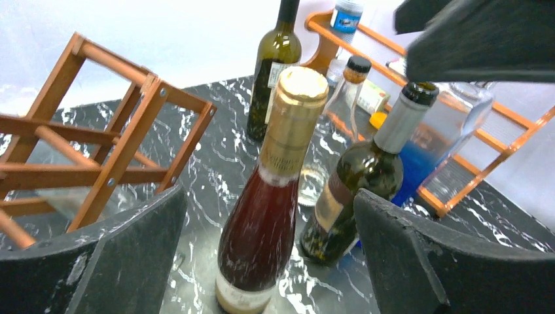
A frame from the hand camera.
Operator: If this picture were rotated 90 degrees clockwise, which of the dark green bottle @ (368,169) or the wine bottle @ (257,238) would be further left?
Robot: the wine bottle
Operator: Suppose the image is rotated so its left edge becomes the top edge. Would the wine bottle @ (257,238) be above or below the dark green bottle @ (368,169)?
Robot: above
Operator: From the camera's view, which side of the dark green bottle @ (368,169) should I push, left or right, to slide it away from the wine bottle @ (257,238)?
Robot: left
